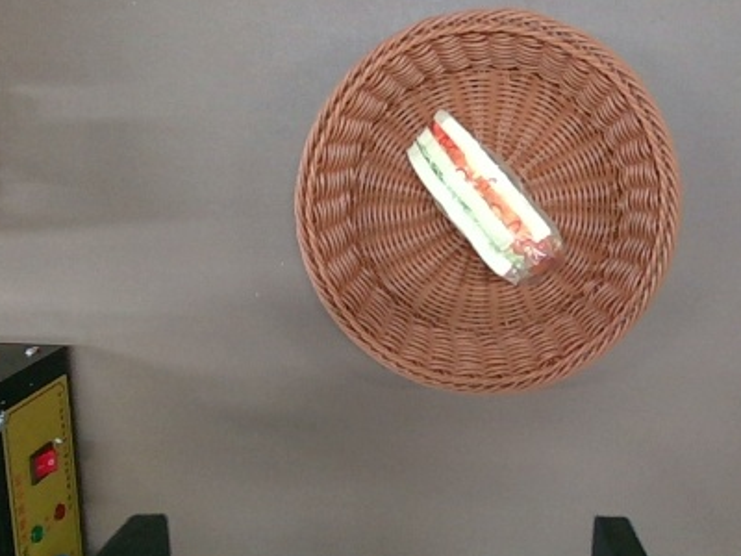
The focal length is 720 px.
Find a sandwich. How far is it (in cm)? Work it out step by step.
Location: (482, 197)
Edge pixels: (451, 221), (508, 173)
Size in pixels = sqrt((508 - 451)**2 + (221 - 173)**2) = 75 px
True size ~ 5.2 cm
Distance = focal length * true size / size in pixels = 720 * 5.2 / 75 = 49.9 cm
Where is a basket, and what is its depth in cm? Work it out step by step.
Location: (380, 288)
Edge pixels: (295, 201), (680, 201)
Size in pixels = 680 - 295 = 385 px
True size ~ 29.4 cm
Distance = focal length * true size / size in pixels = 720 * 29.4 / 385 = 55.0 cm
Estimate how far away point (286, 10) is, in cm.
57.5
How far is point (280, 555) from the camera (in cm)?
68.1
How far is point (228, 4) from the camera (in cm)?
57.6
